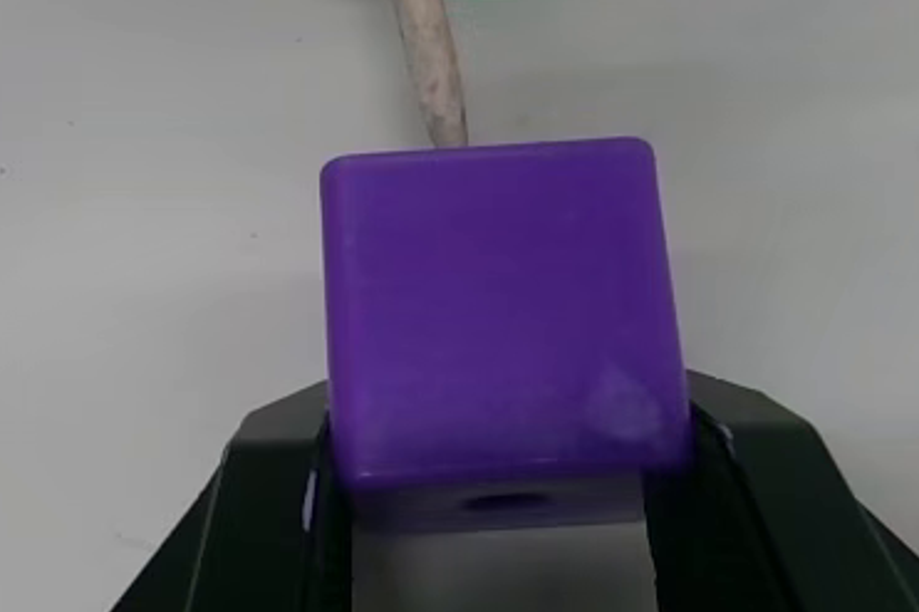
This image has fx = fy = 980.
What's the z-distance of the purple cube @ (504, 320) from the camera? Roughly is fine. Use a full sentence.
The distance between the lens and the purple cube @ (504, 320) is 8 centimetres.
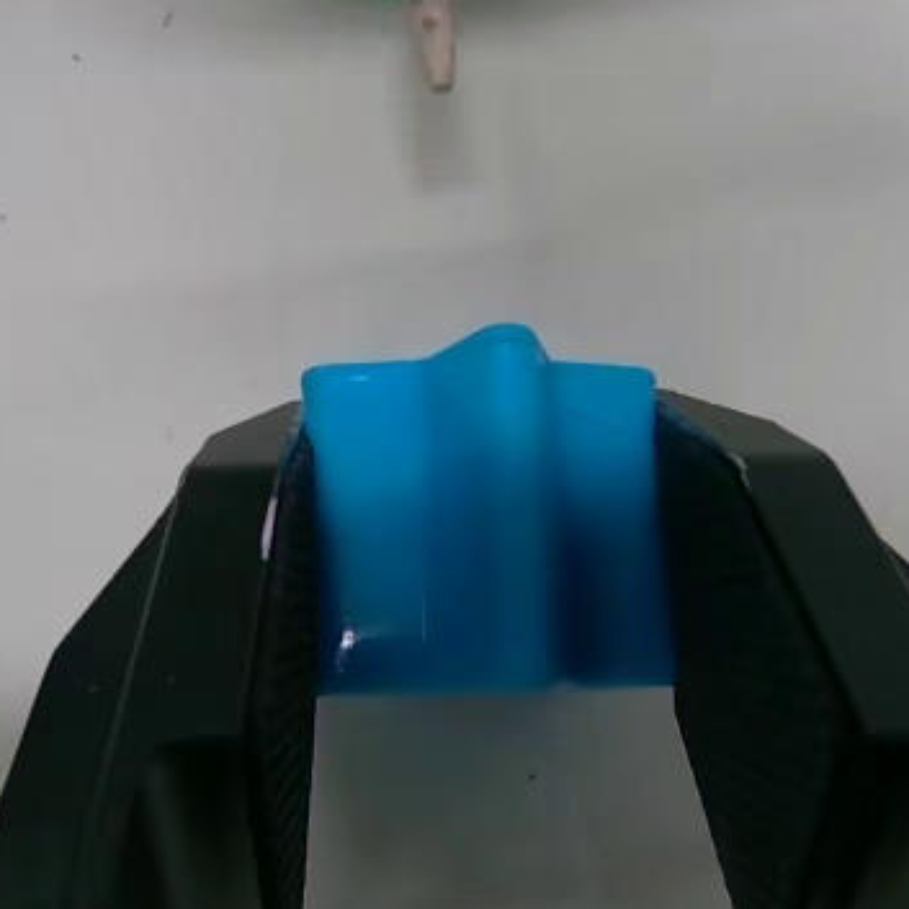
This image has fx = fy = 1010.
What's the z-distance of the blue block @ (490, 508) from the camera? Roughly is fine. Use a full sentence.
The distance between the lens and the blue block @ (490, 508) is 8 centimetres.
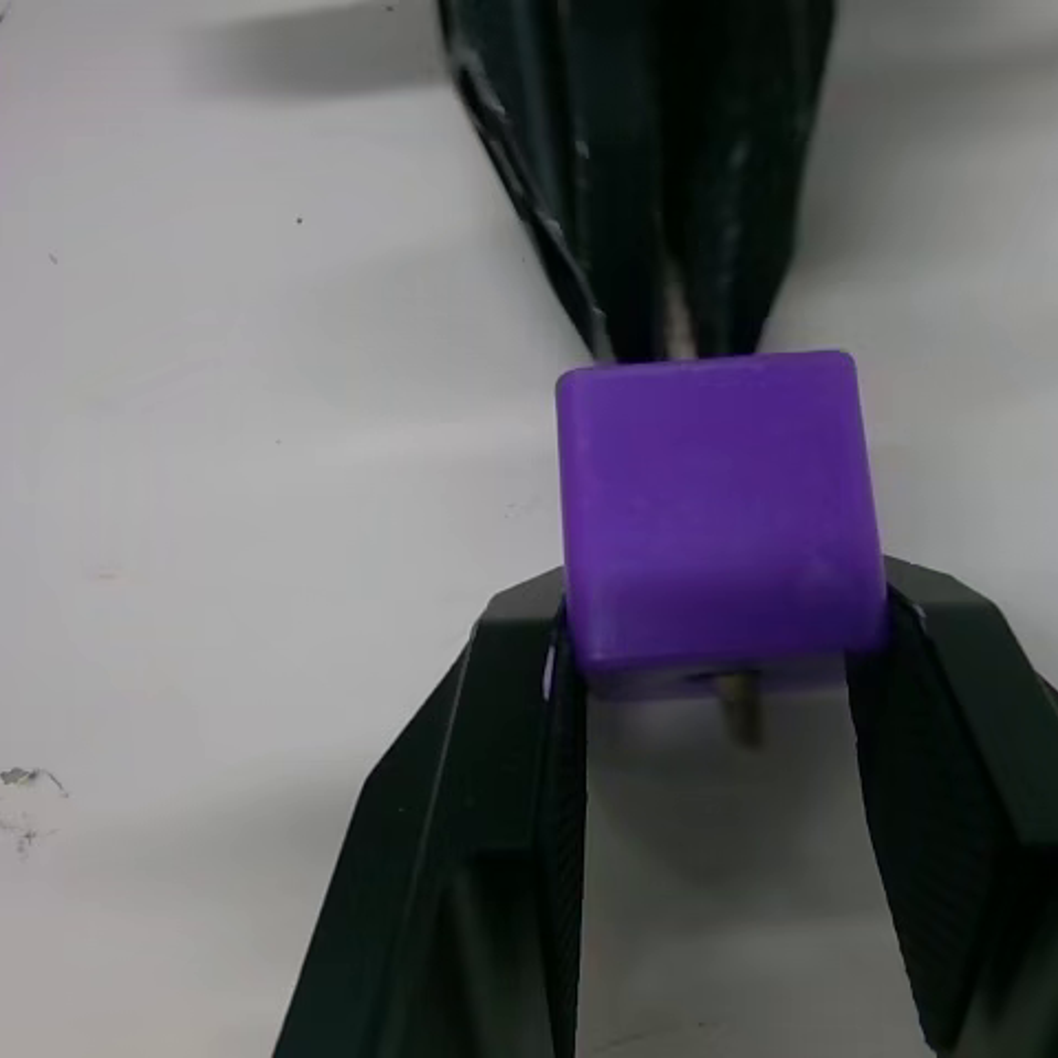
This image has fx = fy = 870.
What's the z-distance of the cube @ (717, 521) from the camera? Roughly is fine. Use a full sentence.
The distance between the lens and the cube @ (717, 521) is 8 centimetres.
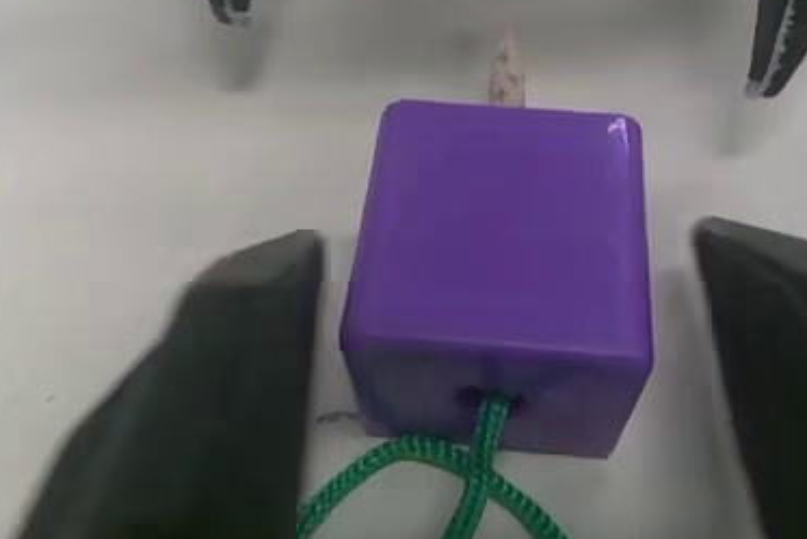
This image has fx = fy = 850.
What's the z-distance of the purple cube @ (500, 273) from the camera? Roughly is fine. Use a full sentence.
The distance between the lens and the purple cube @ (500, 273) is 8 centimetres.
